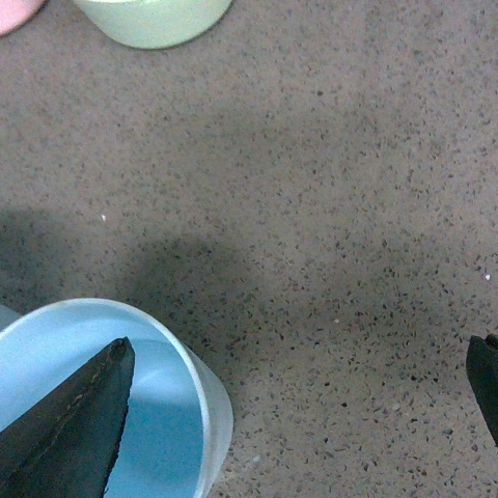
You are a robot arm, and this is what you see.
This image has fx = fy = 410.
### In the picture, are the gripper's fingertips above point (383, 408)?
yes

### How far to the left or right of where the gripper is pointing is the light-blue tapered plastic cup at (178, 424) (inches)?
left: 1.6

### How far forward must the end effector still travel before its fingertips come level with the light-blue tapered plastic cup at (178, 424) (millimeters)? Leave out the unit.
44

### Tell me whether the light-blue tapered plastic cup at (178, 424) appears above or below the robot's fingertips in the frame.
below

